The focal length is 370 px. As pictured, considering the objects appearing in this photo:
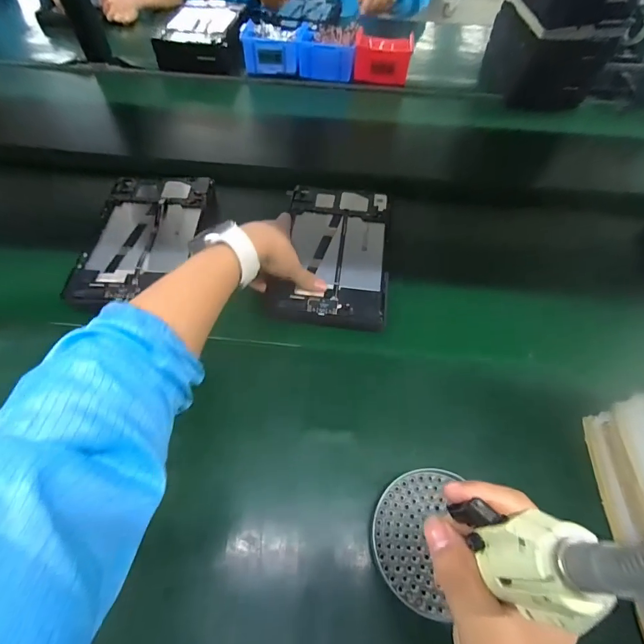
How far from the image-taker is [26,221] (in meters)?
1.04

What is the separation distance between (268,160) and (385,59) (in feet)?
1.39

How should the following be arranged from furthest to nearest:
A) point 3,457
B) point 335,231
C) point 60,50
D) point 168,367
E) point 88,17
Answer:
point 60,50, point 88,17, point 335,231, point 168,367, point 3,457

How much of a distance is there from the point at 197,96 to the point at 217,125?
7.9 centimetres

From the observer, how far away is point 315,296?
0.47 m

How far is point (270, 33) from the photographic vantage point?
796 mm

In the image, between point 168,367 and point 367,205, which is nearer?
point 168,367

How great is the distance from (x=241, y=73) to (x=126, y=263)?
0.57 m

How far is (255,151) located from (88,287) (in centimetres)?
70.3

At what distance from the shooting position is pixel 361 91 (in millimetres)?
829

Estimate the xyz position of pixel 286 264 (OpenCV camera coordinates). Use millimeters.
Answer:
(-41, -65, 419)

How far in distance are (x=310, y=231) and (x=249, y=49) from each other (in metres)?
0.50

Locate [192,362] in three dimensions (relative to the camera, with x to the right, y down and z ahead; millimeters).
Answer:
(-101, 32, 287)

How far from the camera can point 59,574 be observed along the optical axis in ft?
0.55

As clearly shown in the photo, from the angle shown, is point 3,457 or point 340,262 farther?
point 340,262

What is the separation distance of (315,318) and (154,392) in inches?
9.25

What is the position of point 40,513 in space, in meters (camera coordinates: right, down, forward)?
(-0.131, 0.089, 0.172)

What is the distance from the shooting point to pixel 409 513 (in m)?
0.35

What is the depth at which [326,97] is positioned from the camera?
2.797 feet

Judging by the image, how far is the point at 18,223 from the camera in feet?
3.29

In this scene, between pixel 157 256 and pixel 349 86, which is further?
pixel 349 86

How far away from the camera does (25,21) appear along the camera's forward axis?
1.17 metres

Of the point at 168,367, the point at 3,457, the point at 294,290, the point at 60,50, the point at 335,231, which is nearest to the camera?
the point at 3,457
